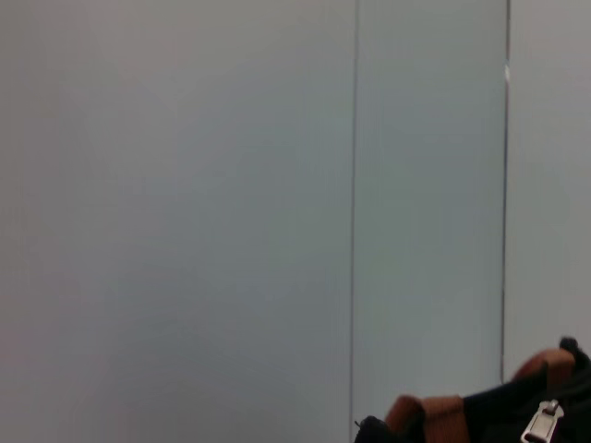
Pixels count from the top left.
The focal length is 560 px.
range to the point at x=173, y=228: 19in
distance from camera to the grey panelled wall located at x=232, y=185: 21in
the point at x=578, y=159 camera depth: 32in
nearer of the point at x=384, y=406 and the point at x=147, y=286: the point at x=147, y=286
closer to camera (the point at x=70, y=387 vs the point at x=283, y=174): the point at x=70, y=387
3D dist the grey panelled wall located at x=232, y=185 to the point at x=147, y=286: 5in
